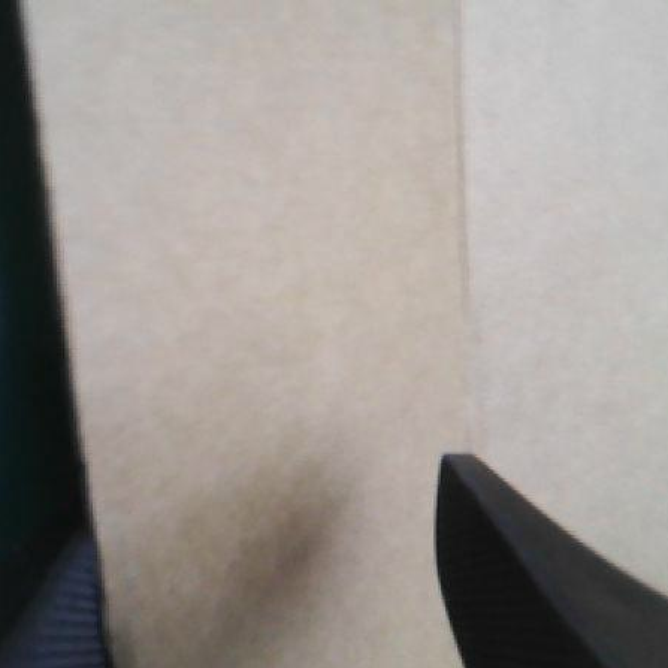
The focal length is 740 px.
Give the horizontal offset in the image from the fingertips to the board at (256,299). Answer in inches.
0.2 inches to the left.

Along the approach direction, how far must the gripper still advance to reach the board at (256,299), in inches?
Around 0.3 inches.

